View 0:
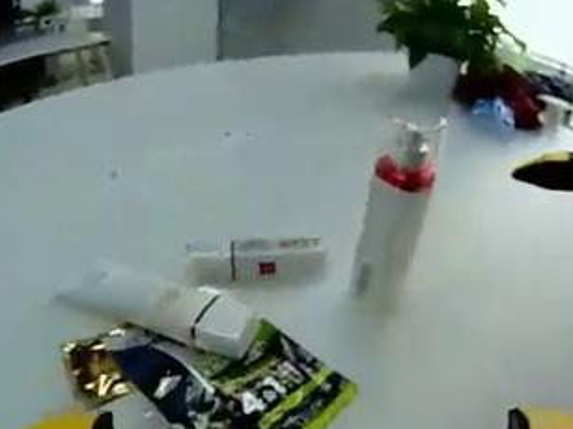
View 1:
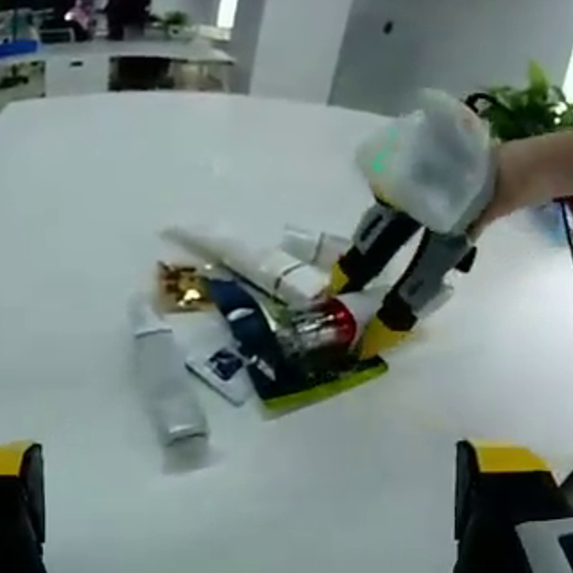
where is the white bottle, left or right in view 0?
right
